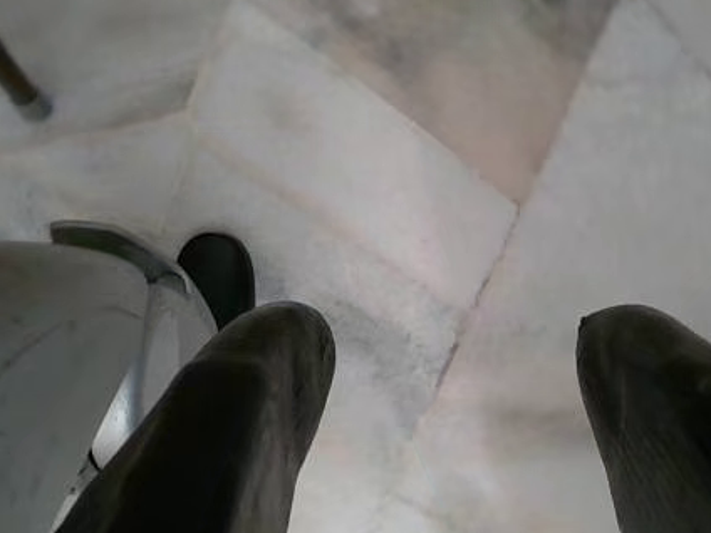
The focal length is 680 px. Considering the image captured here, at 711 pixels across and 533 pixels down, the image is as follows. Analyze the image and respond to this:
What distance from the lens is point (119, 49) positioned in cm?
59.8

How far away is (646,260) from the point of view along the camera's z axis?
656 millimetres

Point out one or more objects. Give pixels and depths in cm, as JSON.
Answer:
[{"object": "marble floor", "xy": [430, 143], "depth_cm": 62.6}]

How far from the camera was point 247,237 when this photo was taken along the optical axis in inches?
24.61

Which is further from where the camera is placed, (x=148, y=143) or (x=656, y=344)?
(x=148, y=143)

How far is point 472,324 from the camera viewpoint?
64.9 centimetres

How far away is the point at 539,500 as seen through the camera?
673mm

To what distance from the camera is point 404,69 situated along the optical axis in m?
0.616

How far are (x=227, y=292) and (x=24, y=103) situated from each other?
230 mm

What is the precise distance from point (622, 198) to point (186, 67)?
0.424m

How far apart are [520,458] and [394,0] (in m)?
0.455

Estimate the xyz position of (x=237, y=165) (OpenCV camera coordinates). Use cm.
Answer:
(-10.4, -9.1, 61.7)

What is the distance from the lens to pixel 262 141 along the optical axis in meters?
0.616

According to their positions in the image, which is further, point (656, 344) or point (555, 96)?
point (555, 96)

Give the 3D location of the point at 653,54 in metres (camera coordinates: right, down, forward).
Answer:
(0.287, -0.205, 0.632)

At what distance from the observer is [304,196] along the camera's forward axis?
0.624 m

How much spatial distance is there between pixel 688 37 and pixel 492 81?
0.202 metres
